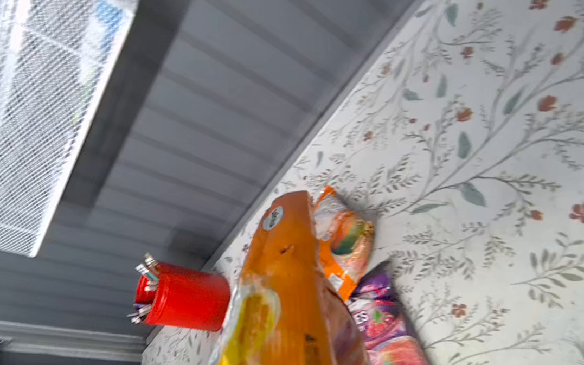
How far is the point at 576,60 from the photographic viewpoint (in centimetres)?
39.7

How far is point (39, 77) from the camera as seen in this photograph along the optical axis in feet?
1.182

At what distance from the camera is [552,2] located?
430 mm

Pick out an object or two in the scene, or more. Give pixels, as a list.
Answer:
- white mesh basket (46, 81)

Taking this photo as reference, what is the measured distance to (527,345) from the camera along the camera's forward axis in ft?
1.141

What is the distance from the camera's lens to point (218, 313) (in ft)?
2.166

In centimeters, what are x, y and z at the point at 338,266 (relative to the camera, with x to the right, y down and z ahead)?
(5.1, 9.7, 45.7)

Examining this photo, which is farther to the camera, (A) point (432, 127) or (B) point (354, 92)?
(B) point (354, 92)

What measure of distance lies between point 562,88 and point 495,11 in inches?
4.86

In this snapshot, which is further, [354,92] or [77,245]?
[77,245]

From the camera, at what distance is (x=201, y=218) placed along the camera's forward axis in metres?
0.733

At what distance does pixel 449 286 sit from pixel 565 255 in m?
0.098

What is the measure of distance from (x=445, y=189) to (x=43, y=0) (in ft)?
1.476

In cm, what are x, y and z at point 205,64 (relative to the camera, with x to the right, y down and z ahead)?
(-13.2, -16.1, 53.7)

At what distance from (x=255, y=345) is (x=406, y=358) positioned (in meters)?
0.366

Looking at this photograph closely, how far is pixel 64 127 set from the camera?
0.401 m

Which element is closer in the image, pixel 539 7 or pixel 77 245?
pixel 539 7

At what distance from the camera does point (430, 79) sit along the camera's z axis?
0.507 m
